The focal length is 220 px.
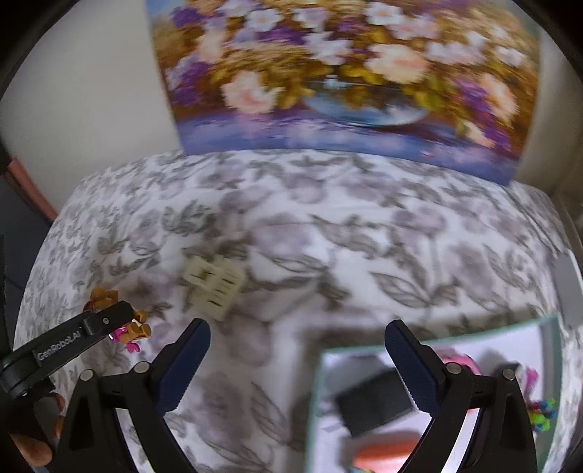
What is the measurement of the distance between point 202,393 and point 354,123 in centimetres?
36.5

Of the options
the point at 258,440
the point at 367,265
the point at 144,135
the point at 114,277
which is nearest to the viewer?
the point at 258,440

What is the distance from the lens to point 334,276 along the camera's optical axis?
0.682 feet

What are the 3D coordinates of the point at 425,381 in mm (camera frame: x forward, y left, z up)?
(64, -49, -47)

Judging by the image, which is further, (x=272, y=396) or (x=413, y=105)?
(x=413, y=105)

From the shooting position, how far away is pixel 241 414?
0.499 feet

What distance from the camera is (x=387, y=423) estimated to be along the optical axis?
4.50 inches

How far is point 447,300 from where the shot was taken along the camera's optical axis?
0.592ft

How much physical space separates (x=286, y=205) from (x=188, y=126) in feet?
0.790

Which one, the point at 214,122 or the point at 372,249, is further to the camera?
the point at 214,122

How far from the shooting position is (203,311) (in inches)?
7.98

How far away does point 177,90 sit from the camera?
249mm

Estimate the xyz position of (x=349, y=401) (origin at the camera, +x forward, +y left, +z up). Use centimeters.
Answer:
(12.9, -3.7, -10.1)

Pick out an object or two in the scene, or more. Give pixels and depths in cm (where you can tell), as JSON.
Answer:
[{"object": "flower painting", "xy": [346, 73], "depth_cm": 20.8}, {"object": "pink band", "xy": [460, 360]}, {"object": "black adapter", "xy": [375, 404], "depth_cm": 12.3}, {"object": "green-rimmed tray", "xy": [314, 400], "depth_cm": 13.1}]

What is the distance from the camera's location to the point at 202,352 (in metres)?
0.095

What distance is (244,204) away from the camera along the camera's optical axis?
0.870 ft

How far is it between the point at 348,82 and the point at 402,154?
0.131 meters

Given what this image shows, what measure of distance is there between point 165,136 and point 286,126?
27.2 centimetres
